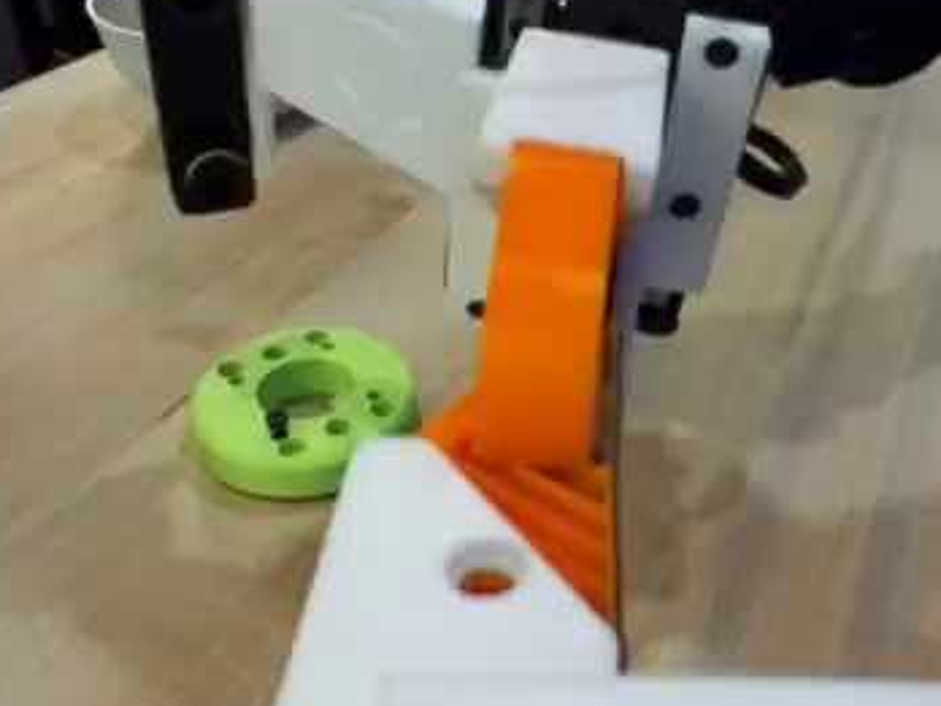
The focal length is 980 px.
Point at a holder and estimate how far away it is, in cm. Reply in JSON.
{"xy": [239, 434], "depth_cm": 37.6}
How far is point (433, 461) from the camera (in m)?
0.149
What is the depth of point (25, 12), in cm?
259.4
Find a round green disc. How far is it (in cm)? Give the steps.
Position in the image: (306, 407)
Edge pixels: (190, 413), (417, 413)
Span in the image = 417 - 190 = 227 px
Physical span ≈ 8.7 cm
Depth = focal length * physical span / span in the image = 980 * 8.7 / 227 = 37.6 cm
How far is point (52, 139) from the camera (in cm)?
60.3
